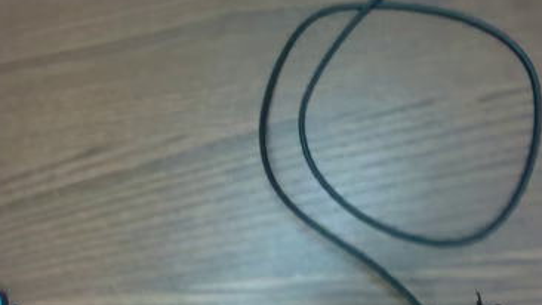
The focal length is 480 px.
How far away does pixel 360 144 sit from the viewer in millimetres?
367

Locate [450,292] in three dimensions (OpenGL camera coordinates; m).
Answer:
(0.123, -0.096, -0.335)

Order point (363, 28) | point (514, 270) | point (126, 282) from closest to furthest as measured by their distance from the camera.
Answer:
point (514, 270), point (126, 282), point (363, 28)

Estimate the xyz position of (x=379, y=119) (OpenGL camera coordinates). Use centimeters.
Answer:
(8.2, 2.5, -37.0)

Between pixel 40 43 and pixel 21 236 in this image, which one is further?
pixel 40 43

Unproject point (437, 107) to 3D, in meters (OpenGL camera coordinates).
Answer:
(0.124, 0.034, -0.367)

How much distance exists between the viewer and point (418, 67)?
0.38 meters

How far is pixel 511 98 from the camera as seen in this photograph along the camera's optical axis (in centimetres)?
36.2

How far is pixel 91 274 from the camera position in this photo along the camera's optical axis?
0.36 m

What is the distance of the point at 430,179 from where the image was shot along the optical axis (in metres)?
0.35

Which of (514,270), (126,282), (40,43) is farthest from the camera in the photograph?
(40,43)

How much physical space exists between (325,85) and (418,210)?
11.8 centimetres

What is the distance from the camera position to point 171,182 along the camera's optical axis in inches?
14.79

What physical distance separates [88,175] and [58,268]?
0.08m

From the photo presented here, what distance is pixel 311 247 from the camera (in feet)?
1.16

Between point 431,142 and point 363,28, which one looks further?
point 363,28

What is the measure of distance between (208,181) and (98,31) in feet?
0.56

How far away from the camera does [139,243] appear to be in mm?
367

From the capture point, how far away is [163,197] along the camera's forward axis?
37.3 centimetres

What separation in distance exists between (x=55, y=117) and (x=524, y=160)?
0.37 m

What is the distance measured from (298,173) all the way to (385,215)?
0.231ft

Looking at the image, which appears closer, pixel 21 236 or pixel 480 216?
pixel 480 216

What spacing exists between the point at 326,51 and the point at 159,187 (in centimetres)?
17.1
